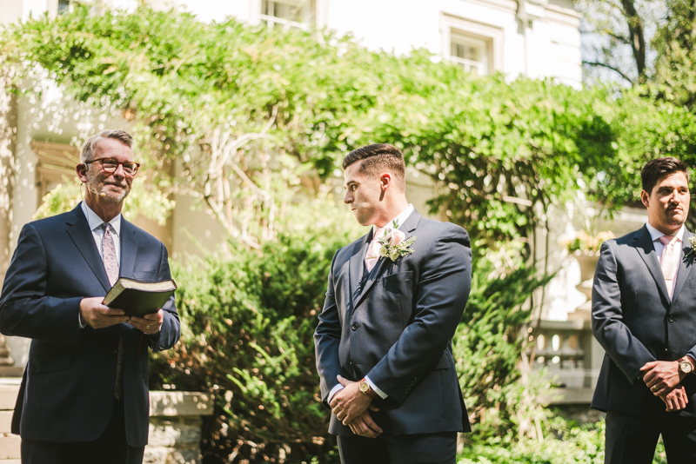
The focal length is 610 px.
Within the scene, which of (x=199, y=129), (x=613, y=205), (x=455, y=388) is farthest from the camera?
(x=613, y=205)

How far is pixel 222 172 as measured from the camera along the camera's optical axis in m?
7.32

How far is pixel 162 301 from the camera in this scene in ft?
8.37

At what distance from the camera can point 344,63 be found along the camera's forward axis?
7926 millimetres

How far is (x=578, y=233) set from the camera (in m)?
9.65

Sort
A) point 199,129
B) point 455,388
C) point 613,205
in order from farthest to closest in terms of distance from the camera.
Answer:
point 613,205 → point 199,129 → point 455,388

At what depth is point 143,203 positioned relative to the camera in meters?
7.21

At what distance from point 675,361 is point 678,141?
19.9 ft

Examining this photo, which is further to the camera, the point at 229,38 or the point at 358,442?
the point at 229,38

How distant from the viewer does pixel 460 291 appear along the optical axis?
8.46 ft

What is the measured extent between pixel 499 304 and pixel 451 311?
10.6ft

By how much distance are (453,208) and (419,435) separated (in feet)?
21.0

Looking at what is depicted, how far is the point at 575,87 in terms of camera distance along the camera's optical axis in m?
11.4

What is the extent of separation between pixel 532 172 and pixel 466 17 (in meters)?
4.64

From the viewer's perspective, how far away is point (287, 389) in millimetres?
4762

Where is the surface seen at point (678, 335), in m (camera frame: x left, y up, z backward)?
(-1.66, -0.52, -3.05)

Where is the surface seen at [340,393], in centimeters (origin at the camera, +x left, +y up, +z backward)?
(3, -67, -253)

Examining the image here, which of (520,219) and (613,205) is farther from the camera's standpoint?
(613,205)

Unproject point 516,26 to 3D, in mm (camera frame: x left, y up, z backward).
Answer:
(-3173, 3878, -11461)

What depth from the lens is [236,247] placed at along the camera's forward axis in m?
5.33

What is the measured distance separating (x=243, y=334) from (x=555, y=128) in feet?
14.6

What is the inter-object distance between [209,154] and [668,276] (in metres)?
5.43

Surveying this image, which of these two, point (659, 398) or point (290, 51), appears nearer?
point (659, 398)
